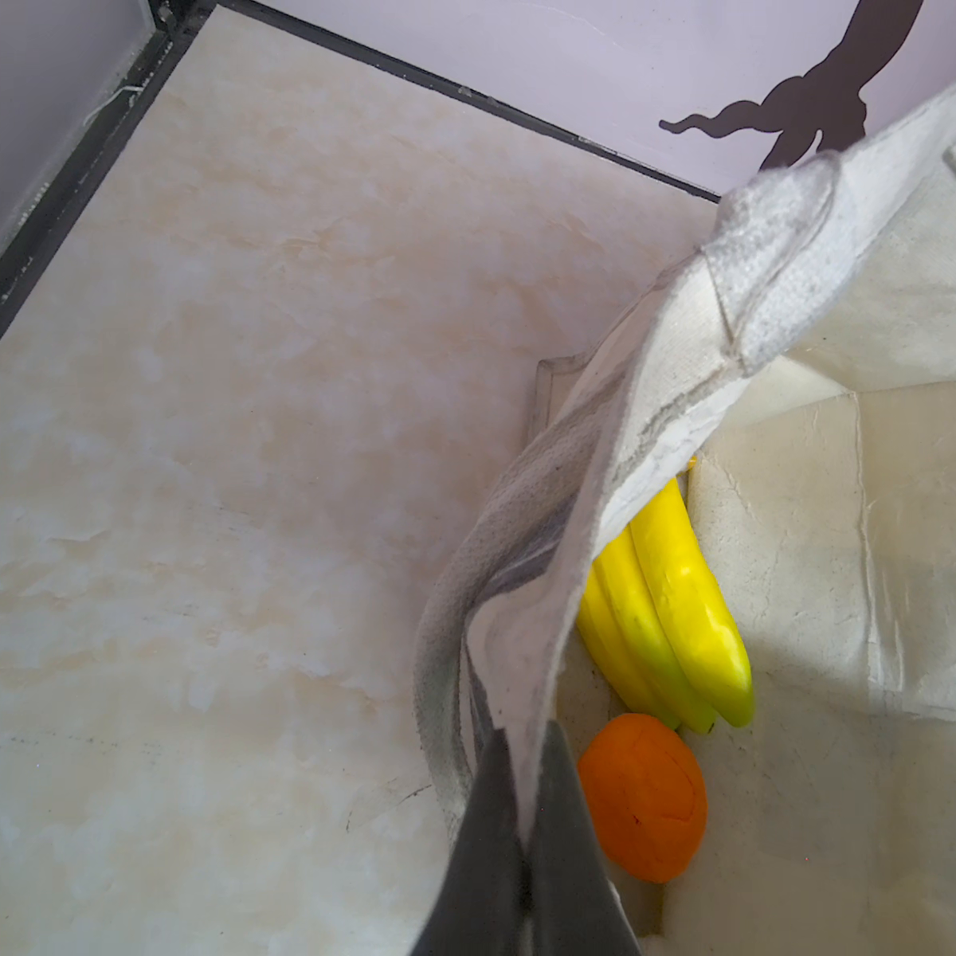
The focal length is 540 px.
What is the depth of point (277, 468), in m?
0.334
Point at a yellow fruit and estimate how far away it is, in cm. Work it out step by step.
Pixel: (683, 585)
Edges: (661, 622), (722, 596)
Span in pixels = sqrt((722 - 661)**2 + (622 - 596)**2) = 66 px
Real span ~ 3.4 cm
Distance = focal length * real span / span in pixels = 540 * 3.4 / 66 = 27.8 cm
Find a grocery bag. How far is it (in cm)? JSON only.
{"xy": [954, 353], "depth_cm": 24.3}
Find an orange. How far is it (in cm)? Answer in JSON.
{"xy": [640, 774], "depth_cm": 27.4}
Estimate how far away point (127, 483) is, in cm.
30.7
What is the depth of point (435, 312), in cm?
41.1
